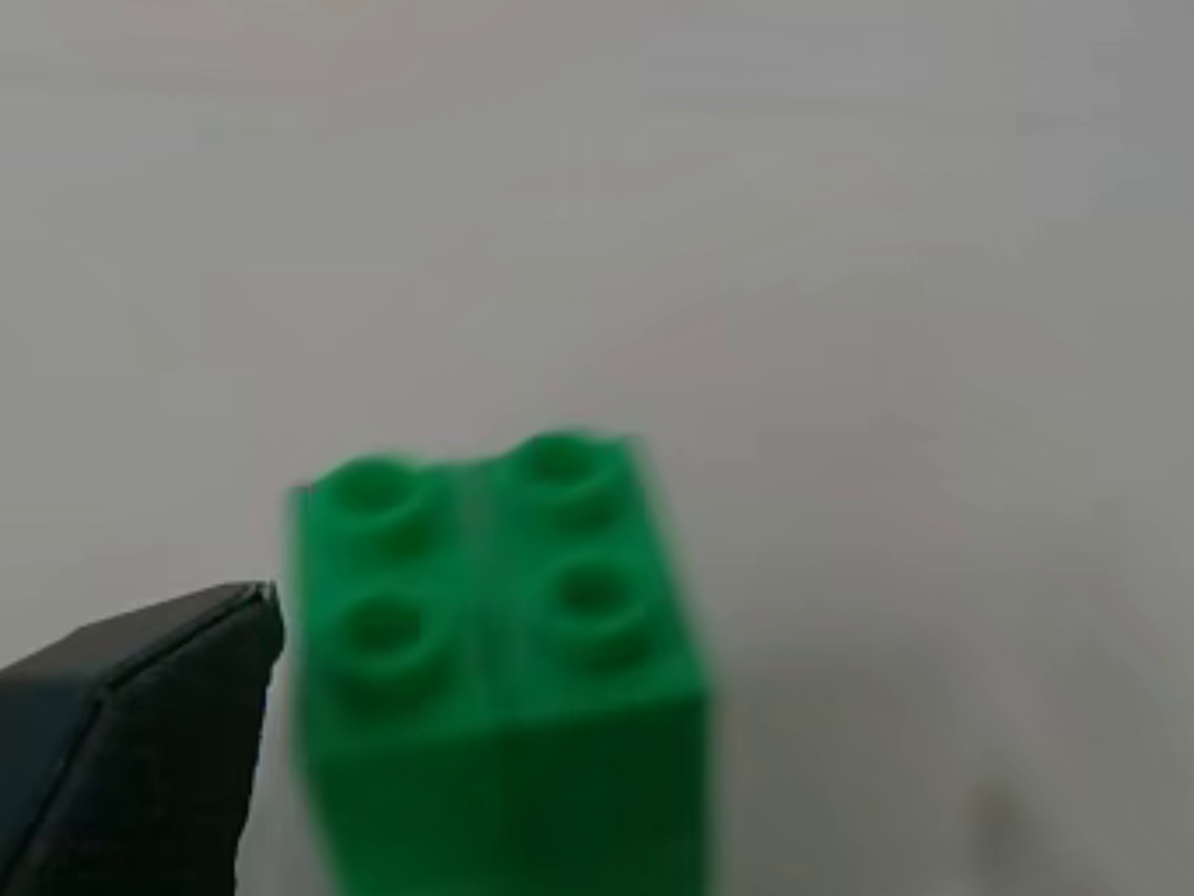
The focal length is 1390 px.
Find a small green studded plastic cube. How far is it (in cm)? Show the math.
Location: (505, 722)
Edges: (303, 755), (705, 676)
Size in pixels = sqrt((705 - 303)^2 + (755 - 676)^2) = 410 px
Real size: about 3.1 cm
Distance from the camera = focal length * real size / size in pixels = 1390 * 3.1 / 410 = 10.5 cm
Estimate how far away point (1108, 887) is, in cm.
13.5
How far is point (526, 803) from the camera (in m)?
0.112
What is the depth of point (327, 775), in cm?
10.5
